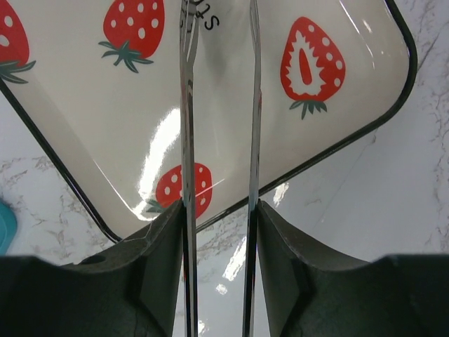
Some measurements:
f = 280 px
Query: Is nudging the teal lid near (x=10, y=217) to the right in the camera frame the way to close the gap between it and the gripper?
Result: Yes.
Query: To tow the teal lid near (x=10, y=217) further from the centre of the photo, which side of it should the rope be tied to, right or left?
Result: Left.
